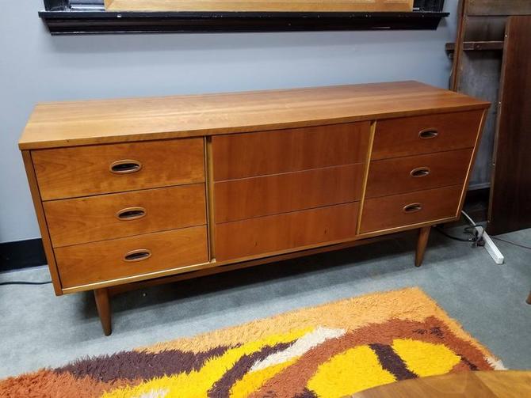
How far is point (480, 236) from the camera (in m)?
2.090
